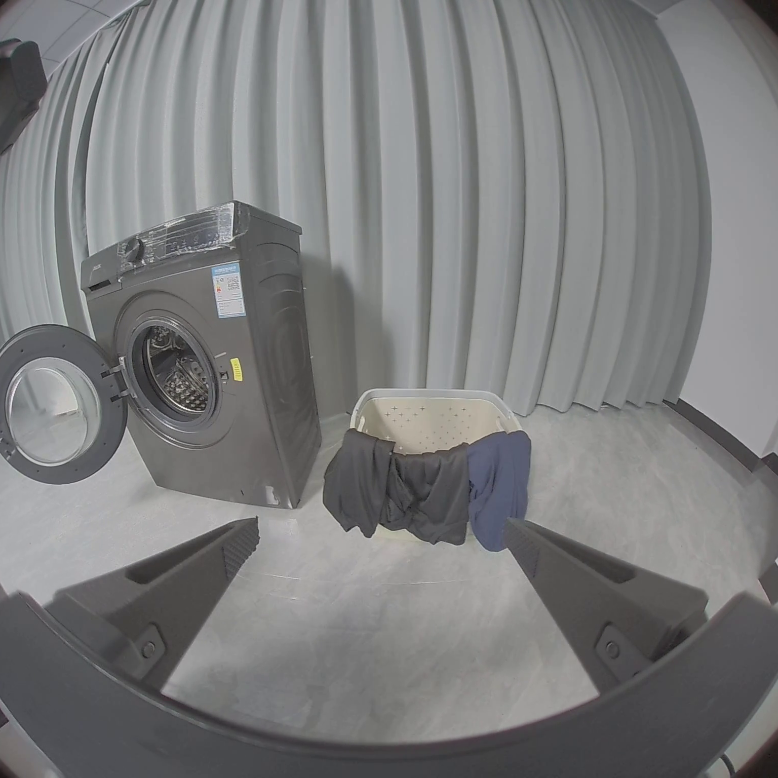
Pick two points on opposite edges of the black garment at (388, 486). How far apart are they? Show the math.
Real size ~ 31.2 cm
Edges: (324, 478), (468, 497)
Size in the image = sqrt((468 - 324)**2 + (497 - 478)**2) = 145 px
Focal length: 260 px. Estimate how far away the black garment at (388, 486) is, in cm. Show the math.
Depth = focal length * real size / size in the image = 260 * 31.2 / 145 = 55.9 cm
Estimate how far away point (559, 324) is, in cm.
107.5
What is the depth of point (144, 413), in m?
0.652
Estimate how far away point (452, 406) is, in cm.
73.6
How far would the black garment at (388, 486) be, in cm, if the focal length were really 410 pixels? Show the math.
Depth = focal length * real size / size in the image = 410 * 31.2 / 145 = 88.2 cm
